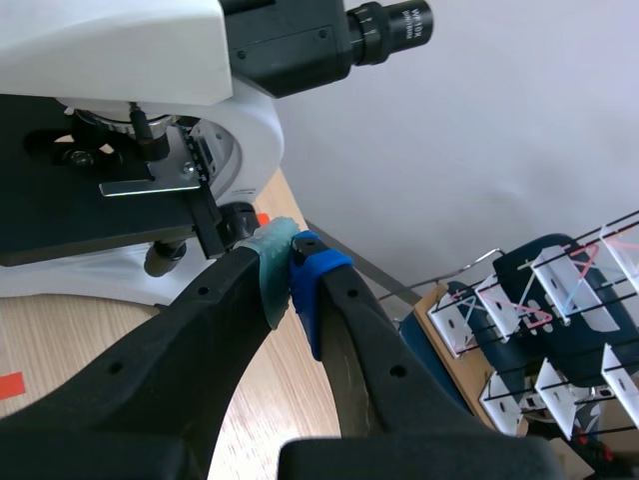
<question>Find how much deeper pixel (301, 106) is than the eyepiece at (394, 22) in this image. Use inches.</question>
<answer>roughly 39.0 inches</answer>
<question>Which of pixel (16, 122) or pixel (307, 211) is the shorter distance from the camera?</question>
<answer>pixel (16, 122)</answer>
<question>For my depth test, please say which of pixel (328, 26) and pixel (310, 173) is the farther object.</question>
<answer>pixel (310, 173)</answer>
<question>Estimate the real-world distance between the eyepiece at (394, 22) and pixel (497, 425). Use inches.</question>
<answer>roughly 45.2 inches</answer>
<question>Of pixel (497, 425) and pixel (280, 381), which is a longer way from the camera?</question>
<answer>pixel (497, 425)</answer>
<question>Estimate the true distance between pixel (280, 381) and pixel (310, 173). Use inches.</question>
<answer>roughly 40.4 inches</answer>
